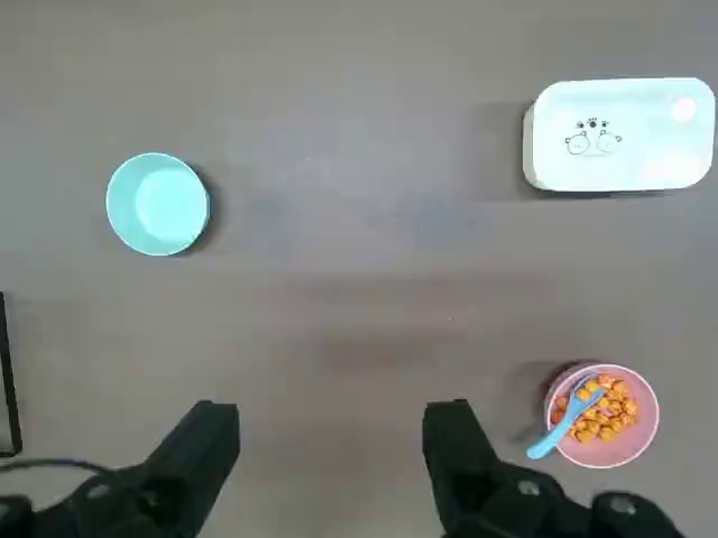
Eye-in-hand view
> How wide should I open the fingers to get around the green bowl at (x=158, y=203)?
12.4 centimetres.
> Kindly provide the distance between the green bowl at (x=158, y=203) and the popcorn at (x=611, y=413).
64.3 centimetres.
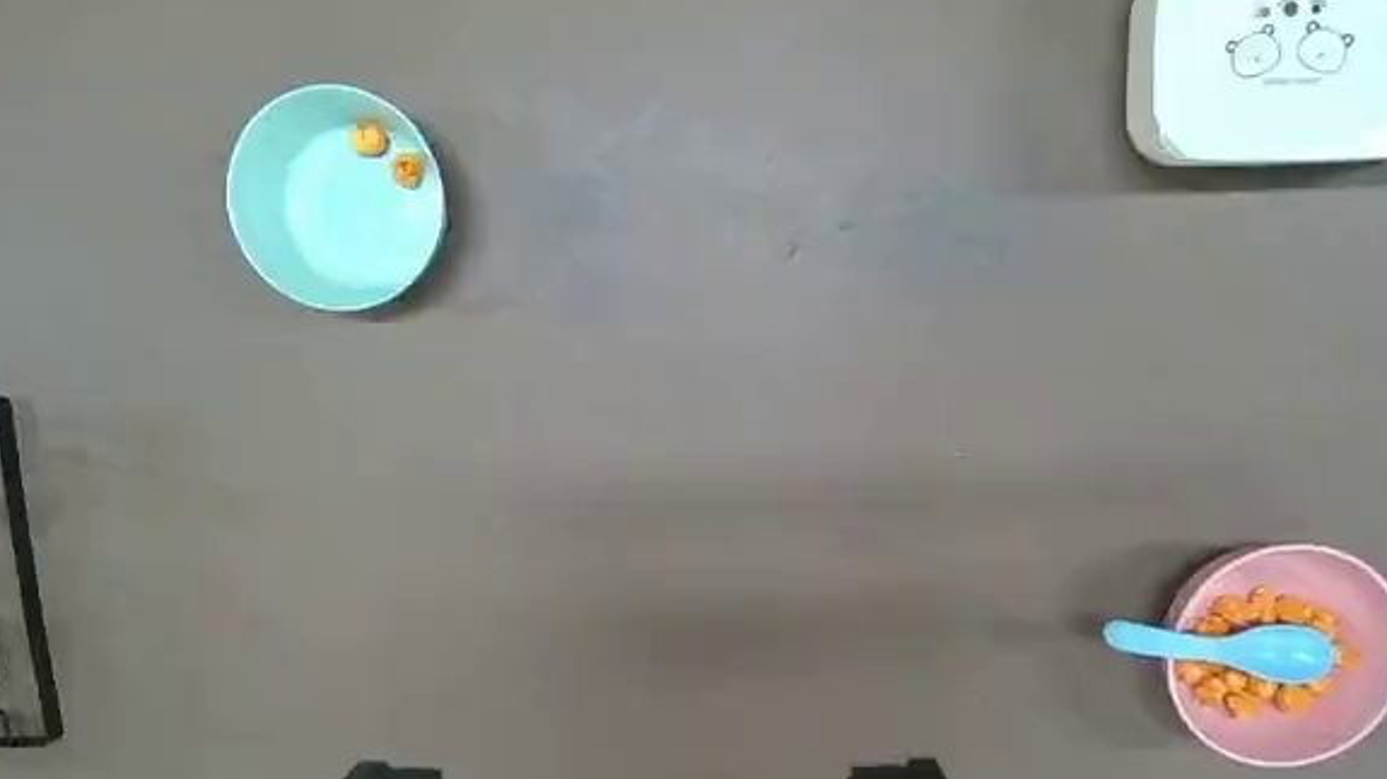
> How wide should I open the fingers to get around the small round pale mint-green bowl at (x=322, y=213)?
11.8 centimetres.
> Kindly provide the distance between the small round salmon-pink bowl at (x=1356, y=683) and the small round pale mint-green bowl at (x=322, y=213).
67.3 centimetres.
